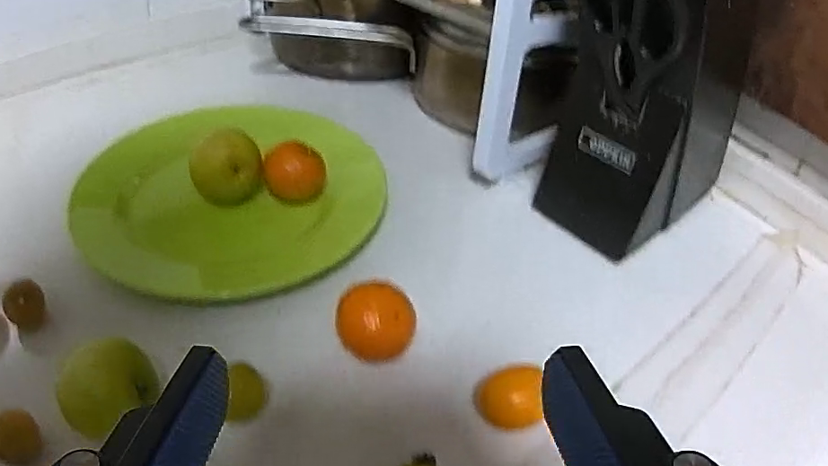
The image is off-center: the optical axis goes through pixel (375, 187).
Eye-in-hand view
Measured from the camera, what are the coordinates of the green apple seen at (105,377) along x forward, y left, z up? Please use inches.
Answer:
(7.9, 4.6, -2.9)
